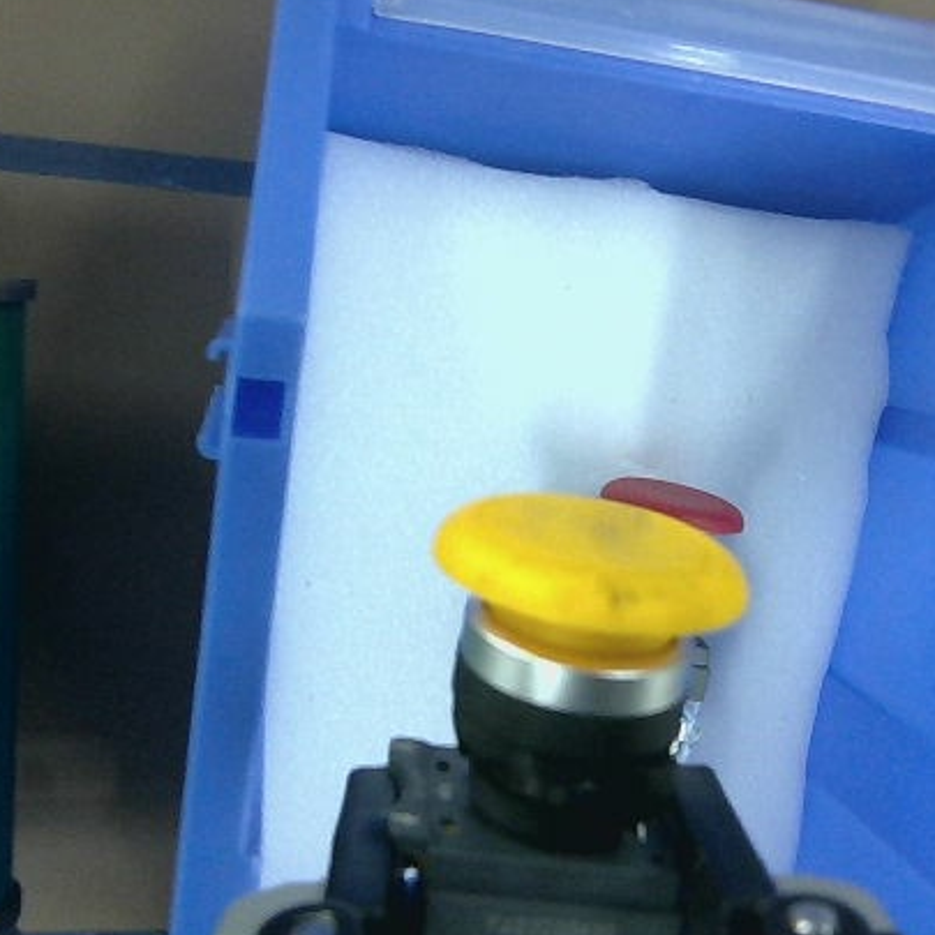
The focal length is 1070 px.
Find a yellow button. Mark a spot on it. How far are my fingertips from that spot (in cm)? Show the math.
Where the fingertips would meet: at (529, 829), depth ≈ 16.0 cm
Yellow button: at (587, 580), depth ≈ 14.2 cm
Forward = object depth − fingertip depth = 14.2 − 16.0 = -1.8 cm
Right of the fingertips ≈ 0.6 cm
Down from the fingertips ≈ -3.9 cm
Straight-line distance = √(forward² + right² + down²) = √((-1.8)² + 0.6² + (-3.9)²) = 4.3 cm
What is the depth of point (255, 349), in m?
0.177
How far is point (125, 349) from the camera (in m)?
0.306
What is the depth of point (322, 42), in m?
0.223
